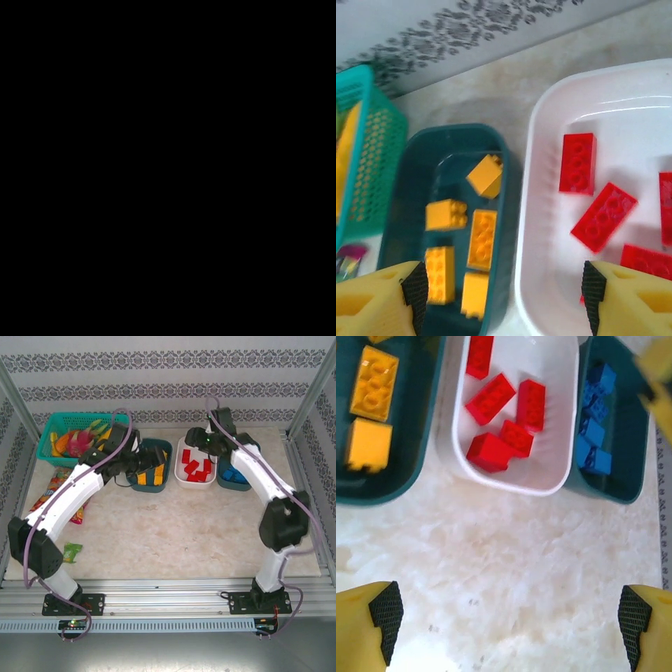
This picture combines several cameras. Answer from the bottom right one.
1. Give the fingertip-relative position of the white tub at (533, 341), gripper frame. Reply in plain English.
3.2 cm right, 6.3 cm up and 41.3 cm forward in the hand's frame.
